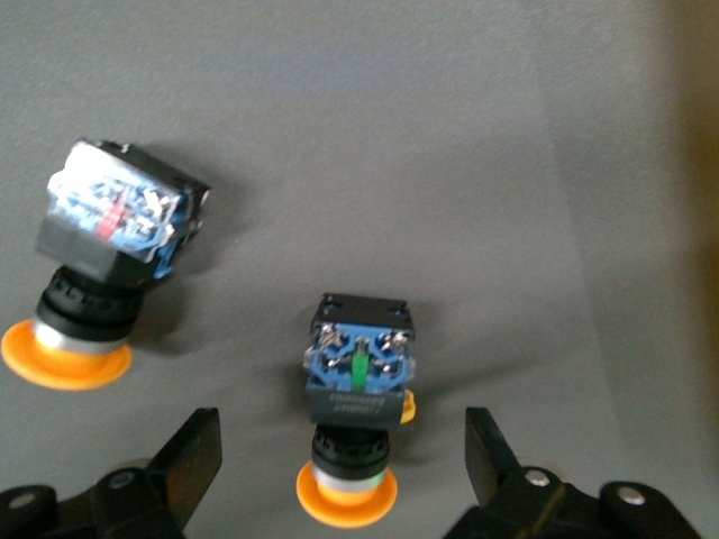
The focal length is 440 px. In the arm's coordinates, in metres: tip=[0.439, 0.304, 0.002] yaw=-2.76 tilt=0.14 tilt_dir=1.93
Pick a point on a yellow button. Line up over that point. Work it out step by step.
Yellow button: pixel (356, 377)
Going straight down, the gripper lands at: (334, 429)
Error right in the image: about 0.009 m
Error up in the image: about 0.025 m
Image right, in the arm's axes = (cos(yaw), sin(yaw)) = (cos(-2.76), sin(-2.76)) = (-0.928, -0.372)
Image up, in the arm's axes = (-sin(yaw), cos(yaw)) = (0.372, -0.928)
Move = error right * image right + error up * image up = 0.009 * (-0.928, -0.372) + 0.025 * (0.372, -0.928) = (0.001, -0.027) m
Goal = tip + move = (0.439, 0.304) + (0.001, -0.027) = (0.440, 0.277) m
Length of the move = sqrt(0.001^2 + (-0.027)^2) = 0.027 m
Lined up before moving (within 0.02 m)? 0.027 >= 0.02, so no
